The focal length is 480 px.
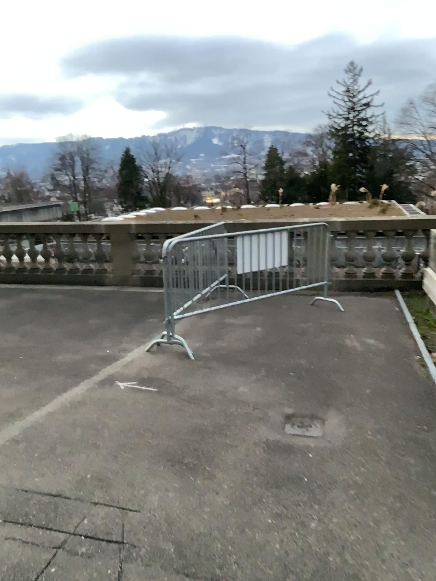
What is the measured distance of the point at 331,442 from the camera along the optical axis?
3121 mm

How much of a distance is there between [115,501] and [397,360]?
9.47 ft

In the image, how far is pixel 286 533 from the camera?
2312 mm

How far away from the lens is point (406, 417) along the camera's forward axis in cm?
339

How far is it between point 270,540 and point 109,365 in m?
2.60

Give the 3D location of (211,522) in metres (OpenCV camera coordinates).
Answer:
(-0.03, 1.18, 2.39)

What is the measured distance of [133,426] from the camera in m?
3.34

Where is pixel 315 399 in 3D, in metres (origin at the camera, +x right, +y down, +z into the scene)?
(0.76, 0.89, 3.73)

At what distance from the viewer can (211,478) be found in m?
2.74

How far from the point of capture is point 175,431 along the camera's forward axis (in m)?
3.28

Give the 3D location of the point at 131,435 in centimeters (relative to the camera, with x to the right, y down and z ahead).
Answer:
(-57, 101, 322)

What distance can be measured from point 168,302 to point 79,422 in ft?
5.88

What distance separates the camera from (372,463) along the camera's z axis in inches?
113

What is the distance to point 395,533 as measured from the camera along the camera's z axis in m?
2.29

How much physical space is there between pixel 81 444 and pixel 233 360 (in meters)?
1.79

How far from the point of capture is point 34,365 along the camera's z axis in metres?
4.57

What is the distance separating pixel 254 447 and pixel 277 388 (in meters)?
0.92
